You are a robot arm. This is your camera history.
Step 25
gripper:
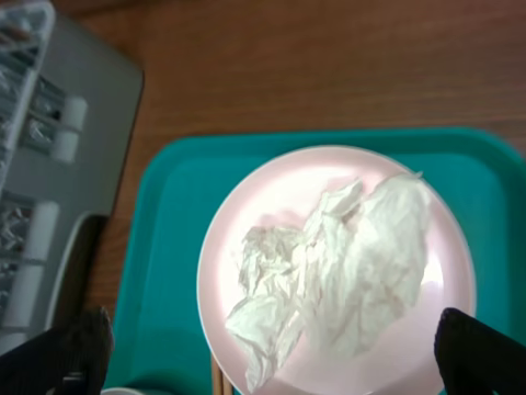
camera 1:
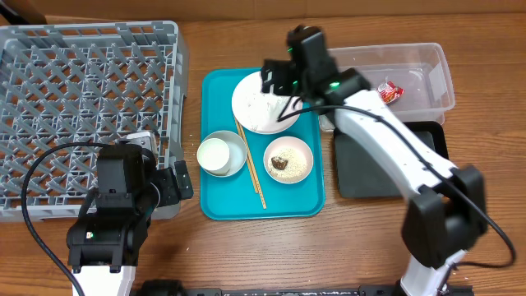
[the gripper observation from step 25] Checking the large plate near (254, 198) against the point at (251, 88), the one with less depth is the large plate near (254, 198).
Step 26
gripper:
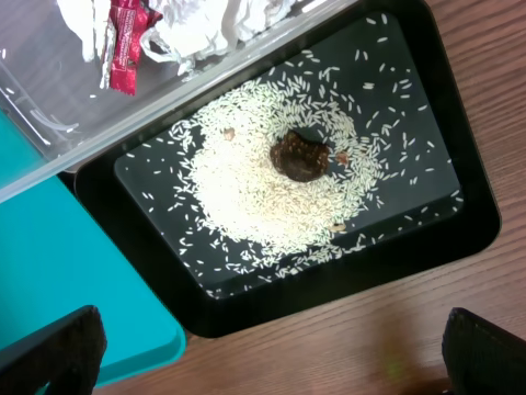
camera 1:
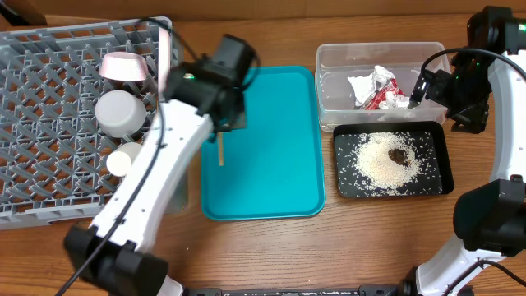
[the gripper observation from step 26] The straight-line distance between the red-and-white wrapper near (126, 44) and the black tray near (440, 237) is 26.5 centimeters.
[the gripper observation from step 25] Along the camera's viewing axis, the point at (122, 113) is 37.6 centimeters out.
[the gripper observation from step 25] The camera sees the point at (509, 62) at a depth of 25.1 centimeters.
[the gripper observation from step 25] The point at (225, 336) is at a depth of 26.5 centimeters.
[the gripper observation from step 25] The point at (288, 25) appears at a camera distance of 33.3 centimeters.
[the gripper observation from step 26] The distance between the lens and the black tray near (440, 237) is 27.8 centimeters.
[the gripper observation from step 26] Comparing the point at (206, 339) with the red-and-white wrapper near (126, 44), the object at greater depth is the point at (206, 339).
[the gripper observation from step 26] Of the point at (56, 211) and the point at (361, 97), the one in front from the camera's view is the point at (361, 97).
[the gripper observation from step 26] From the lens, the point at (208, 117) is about 27.2 centimeters away.
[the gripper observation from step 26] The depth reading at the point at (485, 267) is 29.9 centimeters.
